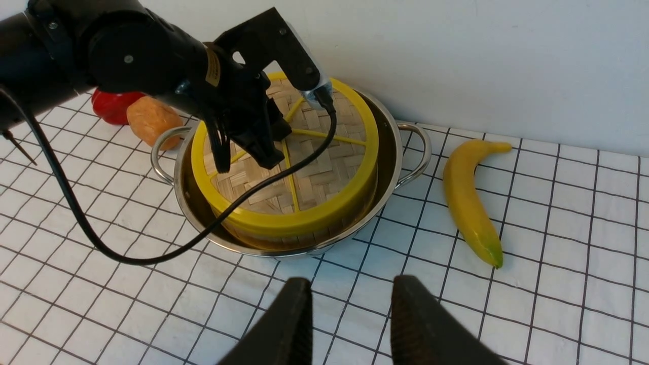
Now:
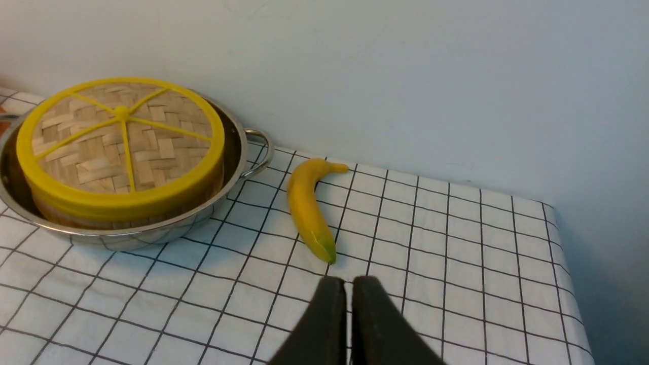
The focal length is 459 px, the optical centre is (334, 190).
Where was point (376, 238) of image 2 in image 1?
[548, 233]
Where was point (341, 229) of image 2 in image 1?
[506, 223]
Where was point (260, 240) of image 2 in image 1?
[418, 237]
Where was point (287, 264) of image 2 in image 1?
[448, 266]
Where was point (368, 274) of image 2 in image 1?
[540, 277]
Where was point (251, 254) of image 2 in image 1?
[410, 254]
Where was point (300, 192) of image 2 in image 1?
[459, 184]
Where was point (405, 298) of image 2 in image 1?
[585, 307]
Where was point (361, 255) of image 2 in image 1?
[531, 254]
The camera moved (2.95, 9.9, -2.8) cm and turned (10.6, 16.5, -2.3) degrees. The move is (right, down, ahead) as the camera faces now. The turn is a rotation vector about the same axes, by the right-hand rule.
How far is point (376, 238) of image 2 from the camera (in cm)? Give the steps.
In image 1: (548, 233)
Lens distortion: small
With the camera's turn undone = (548, 233) rotated by (-10.6, -16.5, 2.3) degrees = (403, 320)
Parallax in y = 320 − 238 = 82 px
Pixels from centre = 320 − 190 = 130 px
Depth = (focal length × move down − pixels from centre × move ahead) / parallax = (459 × 9.9 − 130 × (-2.8)) / 82 = (4544.1 − (-364)) / 82 = 4908.1 / 82 = 59.9 cm
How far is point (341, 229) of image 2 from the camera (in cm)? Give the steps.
In image 1: (506, 223)
Lens distortion: small
With the camera's turn undone = (506, 223) rotated by (-10.6, -16.5, 2.3) degrees = (366, 310)
Parallax in y = 310 − 229 = 81 px
Pixels from centre = 310 − 190 = 120 px
Depth = (focal length × move down − pixels from centre × move ahead) / parallax = (459 × 9.9 − 120 × (-2.8)) / 81 = (4544.1 − (-336)) / 81 = 4880.1 / 81 = 60.2 cm
